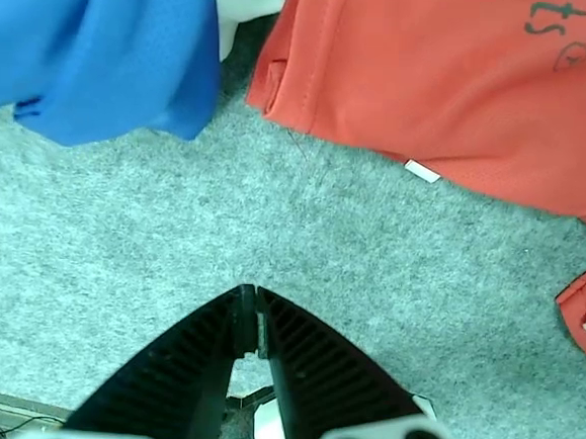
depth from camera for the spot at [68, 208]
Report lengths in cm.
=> That's 19.5 cm.
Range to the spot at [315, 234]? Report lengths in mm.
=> Looks like 209 mm.
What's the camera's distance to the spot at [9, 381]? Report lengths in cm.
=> 24.5 cm, roughly.
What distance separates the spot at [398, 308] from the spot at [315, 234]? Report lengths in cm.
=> Estimated: 6.1 cm.
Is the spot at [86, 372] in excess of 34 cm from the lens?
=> No.
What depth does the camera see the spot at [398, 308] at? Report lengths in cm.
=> It's about 23.2 cm away.
